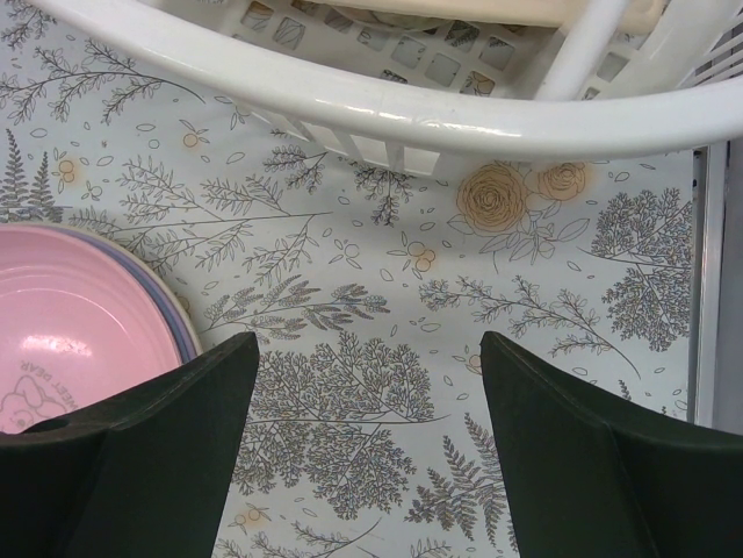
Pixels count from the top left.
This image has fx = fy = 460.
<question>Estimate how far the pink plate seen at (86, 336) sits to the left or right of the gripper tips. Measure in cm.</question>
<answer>15.0 cm to the left</answer>
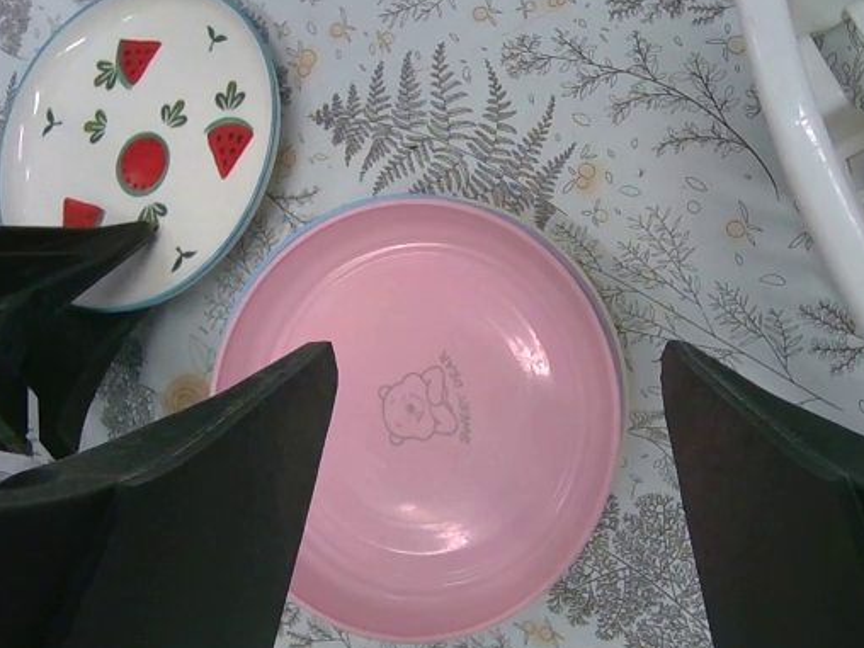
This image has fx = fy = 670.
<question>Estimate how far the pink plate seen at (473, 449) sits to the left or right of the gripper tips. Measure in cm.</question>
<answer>1.3 cm to the left</answer>
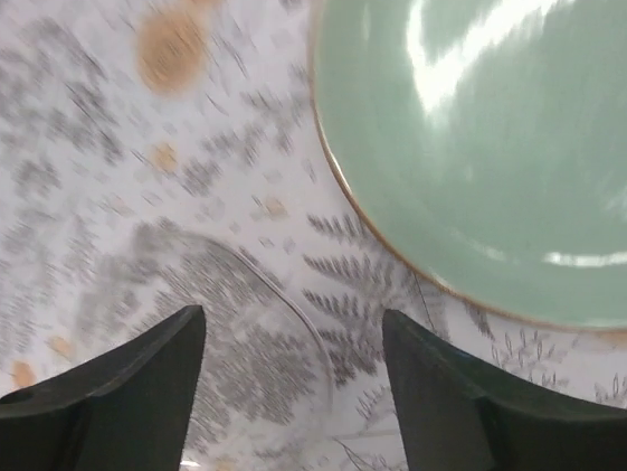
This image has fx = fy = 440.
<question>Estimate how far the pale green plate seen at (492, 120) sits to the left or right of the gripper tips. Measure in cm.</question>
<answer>7.9 cm to the right</answer>
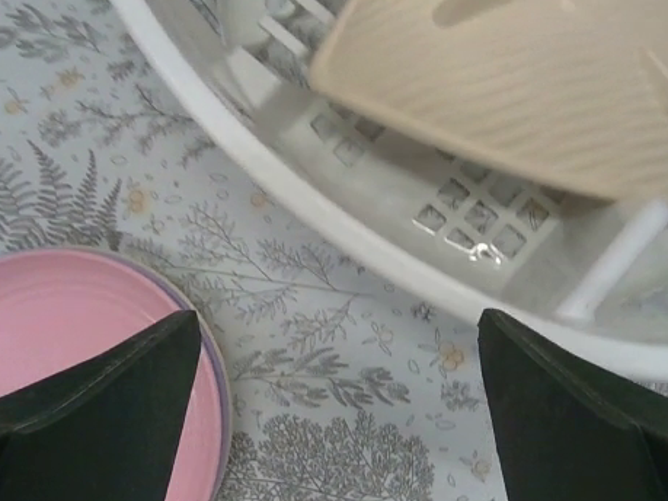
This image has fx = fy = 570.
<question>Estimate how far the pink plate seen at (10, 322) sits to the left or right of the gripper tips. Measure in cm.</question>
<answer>19.0 cm to the left</answer>
